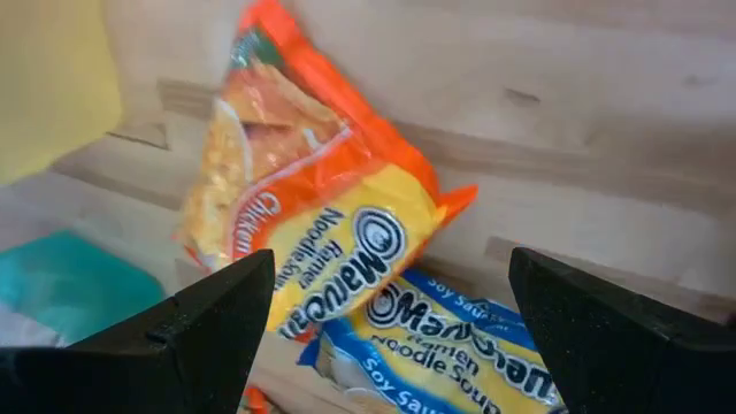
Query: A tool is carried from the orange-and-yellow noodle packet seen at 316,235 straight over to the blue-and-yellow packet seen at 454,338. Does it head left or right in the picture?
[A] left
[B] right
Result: [B] right
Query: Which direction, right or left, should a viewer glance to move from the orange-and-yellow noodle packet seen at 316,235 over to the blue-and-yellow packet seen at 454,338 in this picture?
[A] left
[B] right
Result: [B] right
